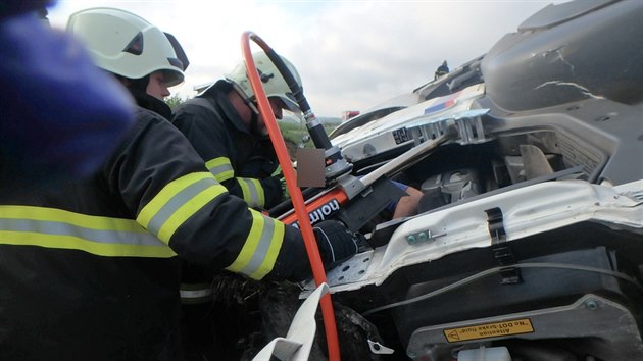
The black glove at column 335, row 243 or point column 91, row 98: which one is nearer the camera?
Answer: point column 91, row 98
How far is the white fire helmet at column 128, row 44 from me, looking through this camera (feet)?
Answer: 5.2 feet
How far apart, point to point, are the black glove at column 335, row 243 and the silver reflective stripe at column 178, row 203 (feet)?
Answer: 1.2 feet
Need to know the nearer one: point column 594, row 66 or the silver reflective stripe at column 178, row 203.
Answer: the silver reflective stripe at column 178, row 203
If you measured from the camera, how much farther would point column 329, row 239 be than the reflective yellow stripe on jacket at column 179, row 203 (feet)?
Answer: 0.7 feet
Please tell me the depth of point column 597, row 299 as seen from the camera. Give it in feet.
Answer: 3.4 feet
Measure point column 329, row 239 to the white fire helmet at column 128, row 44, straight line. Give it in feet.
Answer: 2.4 feet
